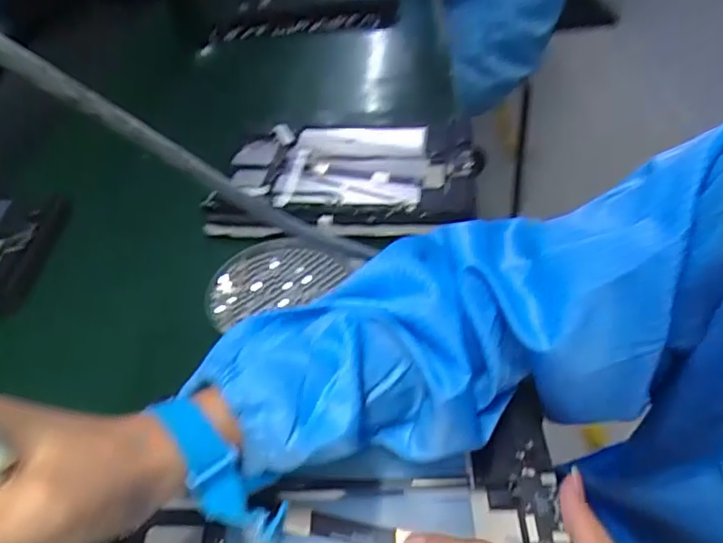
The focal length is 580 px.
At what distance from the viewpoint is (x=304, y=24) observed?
850 millimetres

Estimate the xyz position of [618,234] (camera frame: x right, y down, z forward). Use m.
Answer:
(0.128, -0.018, 0.299)

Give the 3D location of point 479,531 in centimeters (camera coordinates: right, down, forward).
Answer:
(6.2, 13.8, 31.1)

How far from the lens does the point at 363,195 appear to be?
514 mm

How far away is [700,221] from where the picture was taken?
0.896 feet

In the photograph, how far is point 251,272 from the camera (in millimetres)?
479

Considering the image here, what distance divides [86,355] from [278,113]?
0.622m

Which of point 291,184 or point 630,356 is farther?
point 291,184

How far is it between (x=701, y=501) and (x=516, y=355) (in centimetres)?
11.7

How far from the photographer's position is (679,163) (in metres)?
0.296

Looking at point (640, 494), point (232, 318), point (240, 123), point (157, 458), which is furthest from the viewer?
point (240, 123)

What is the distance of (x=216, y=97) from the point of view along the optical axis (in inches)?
39.51

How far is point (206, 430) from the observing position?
0.851ft

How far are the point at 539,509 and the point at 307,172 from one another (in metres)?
0.353

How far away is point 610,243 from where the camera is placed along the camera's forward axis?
0.979 feet

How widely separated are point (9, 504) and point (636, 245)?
284mm

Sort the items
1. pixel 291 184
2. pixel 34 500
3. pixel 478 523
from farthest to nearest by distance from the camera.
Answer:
pixel 291 184 → pixel 478 523 → pixel 34 500

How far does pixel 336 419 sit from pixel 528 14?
113.8 cm

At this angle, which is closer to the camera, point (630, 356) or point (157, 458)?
point (157, 458)

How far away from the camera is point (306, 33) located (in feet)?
2.830

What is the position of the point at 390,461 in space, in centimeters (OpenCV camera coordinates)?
(1.6, 10.7, 32.5)

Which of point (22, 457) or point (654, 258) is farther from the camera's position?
point (654, 258)
